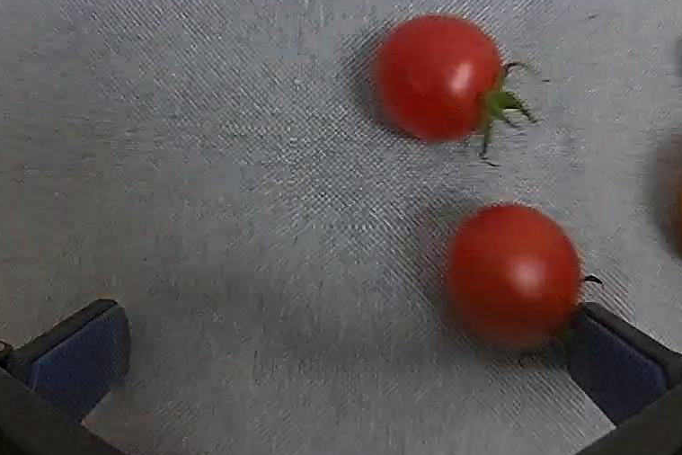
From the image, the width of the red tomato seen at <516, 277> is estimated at 0.03 m.
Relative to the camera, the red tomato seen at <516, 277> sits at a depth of 0.14 m.
